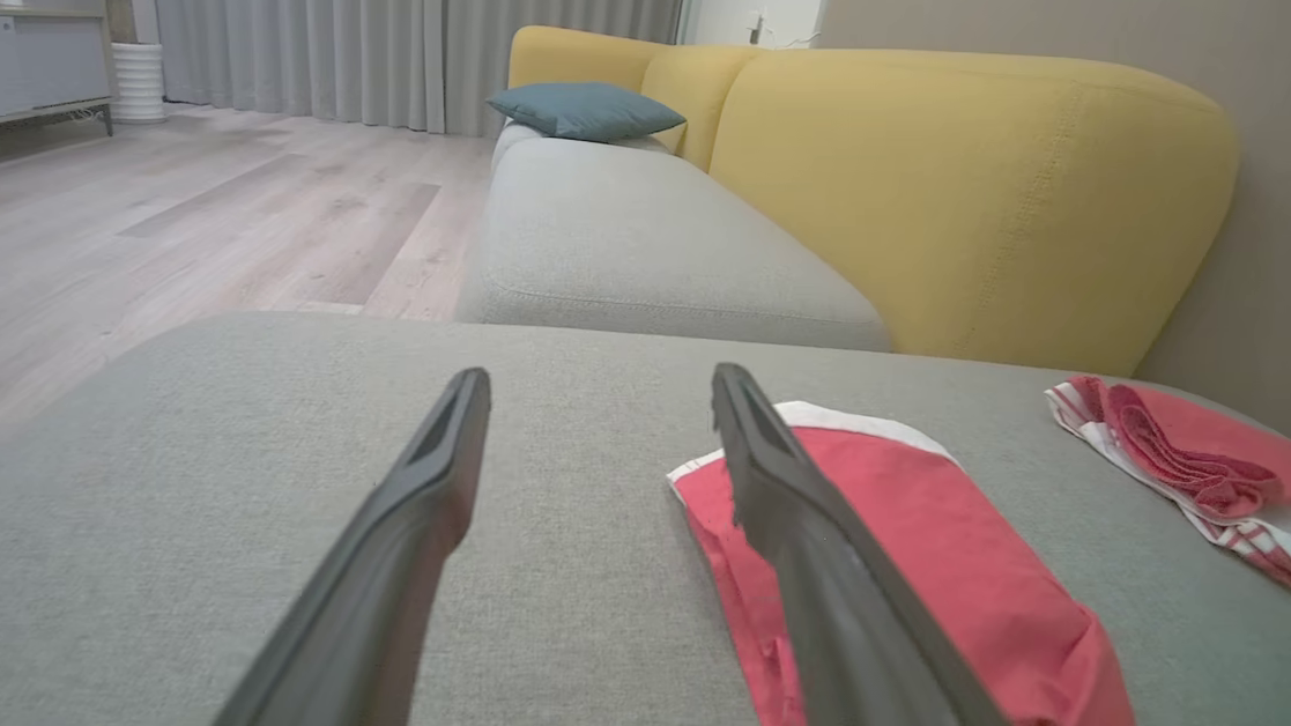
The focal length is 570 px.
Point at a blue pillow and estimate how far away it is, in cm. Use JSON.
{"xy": [585, 110], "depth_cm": 167.3}
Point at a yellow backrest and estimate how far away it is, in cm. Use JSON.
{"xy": [967, 195], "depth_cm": 67.9}
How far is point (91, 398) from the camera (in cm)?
34.3
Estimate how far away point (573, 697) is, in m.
0.210
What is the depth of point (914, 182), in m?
0.775
